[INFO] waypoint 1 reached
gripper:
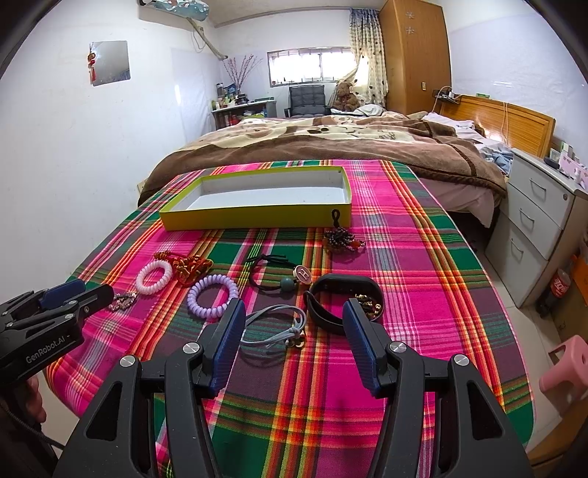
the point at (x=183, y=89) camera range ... 172.9 cm
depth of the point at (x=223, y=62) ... 222.5 cm
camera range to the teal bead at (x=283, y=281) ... 20.1 cm
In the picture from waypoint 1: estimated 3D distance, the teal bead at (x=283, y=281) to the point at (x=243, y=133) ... 114.1 cm
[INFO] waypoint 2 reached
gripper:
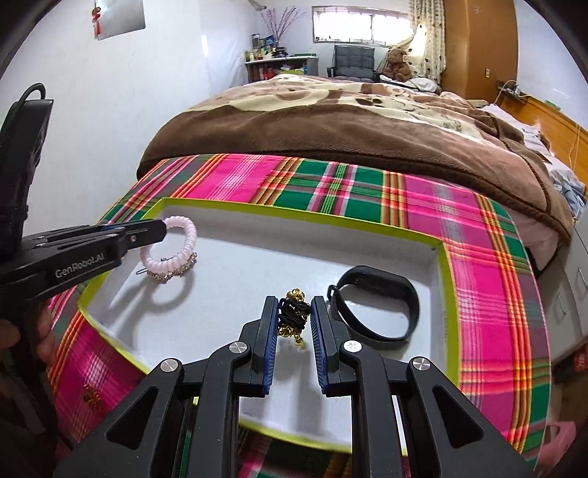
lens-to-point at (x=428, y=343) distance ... 12.7 cm
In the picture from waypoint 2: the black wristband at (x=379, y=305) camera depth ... 15.2 cm
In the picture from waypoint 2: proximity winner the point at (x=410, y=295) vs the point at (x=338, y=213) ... the point at (x=410, y=295)
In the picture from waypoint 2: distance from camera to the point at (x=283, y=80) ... 107.6 cm
